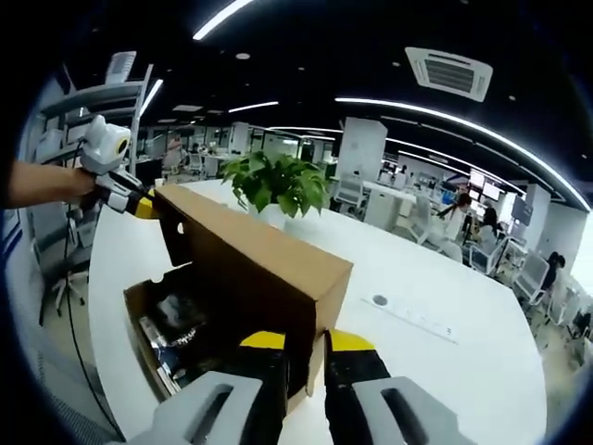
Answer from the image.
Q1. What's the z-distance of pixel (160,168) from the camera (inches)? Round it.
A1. 75

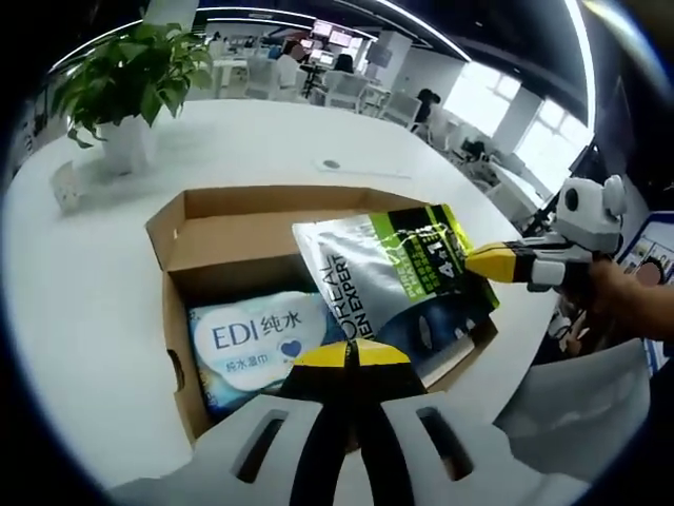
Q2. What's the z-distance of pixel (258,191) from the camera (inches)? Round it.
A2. 11

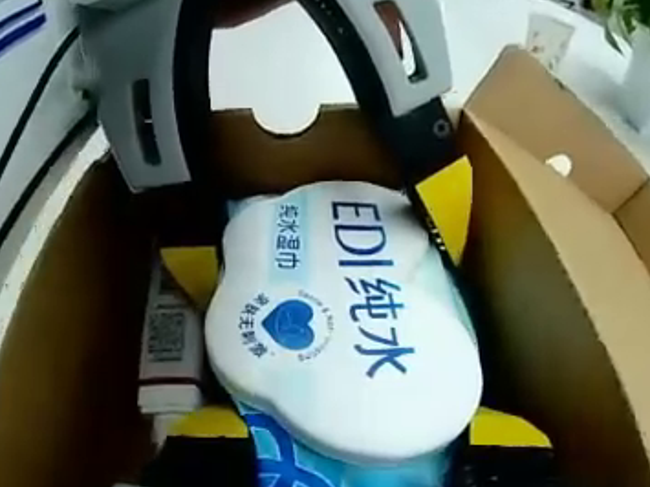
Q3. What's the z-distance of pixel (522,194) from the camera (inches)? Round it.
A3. 4

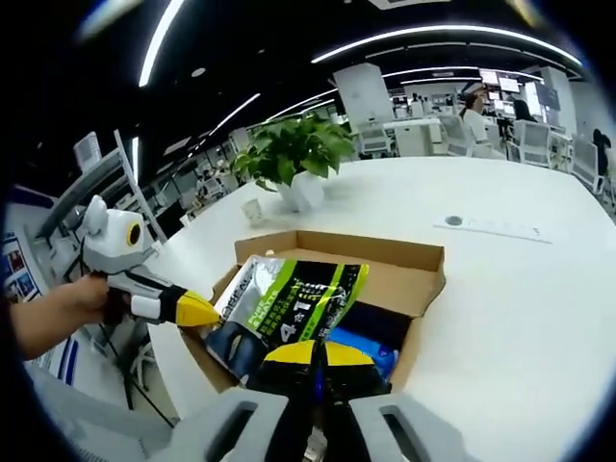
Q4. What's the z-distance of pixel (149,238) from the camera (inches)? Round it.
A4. 62

